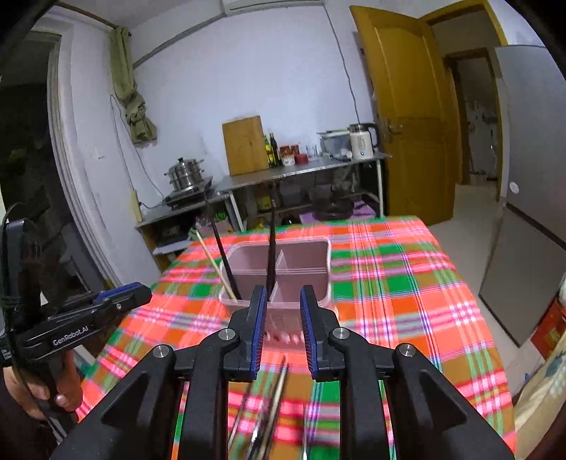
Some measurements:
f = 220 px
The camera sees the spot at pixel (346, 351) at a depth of 6.8 centimetres.
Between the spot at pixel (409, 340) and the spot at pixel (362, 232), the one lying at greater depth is the spot at pixel (362, 232).
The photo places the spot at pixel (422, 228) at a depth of 49.6 centimetres.
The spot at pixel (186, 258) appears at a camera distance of 64.1 centimetres.
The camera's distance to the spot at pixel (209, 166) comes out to 166.5 centimetres.
